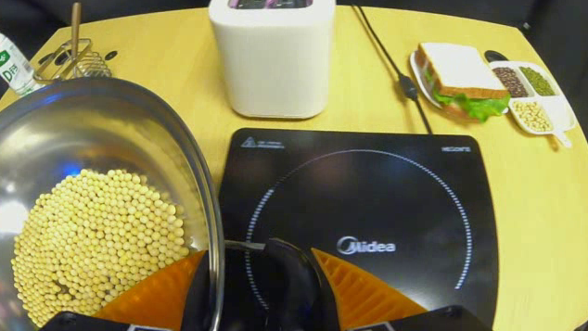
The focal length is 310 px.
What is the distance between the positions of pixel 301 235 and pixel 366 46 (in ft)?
1.25

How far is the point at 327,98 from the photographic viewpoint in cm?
37.9

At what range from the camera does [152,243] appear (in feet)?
0.59

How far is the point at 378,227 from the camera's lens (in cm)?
26.3

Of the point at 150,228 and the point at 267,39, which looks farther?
the point at 267,39

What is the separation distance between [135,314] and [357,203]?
0.745 feet

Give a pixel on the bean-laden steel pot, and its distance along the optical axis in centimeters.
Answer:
(78,219), 19.0 centimeters

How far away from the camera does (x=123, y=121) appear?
0.18 metres

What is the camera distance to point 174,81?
1.440 feet

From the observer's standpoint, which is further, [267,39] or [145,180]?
[267,39]

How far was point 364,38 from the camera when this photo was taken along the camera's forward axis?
48.0cm

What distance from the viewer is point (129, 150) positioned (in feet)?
0.64

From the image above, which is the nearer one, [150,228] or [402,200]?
[150,228]

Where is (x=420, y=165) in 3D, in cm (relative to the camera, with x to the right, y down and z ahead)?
(13.3, 0.4, 29.5)

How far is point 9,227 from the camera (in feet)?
0.58

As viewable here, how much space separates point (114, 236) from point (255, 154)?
6.61 inches

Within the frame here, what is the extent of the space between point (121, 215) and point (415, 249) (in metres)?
0.25

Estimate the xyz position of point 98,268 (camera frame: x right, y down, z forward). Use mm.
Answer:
(-133, 90, 170)
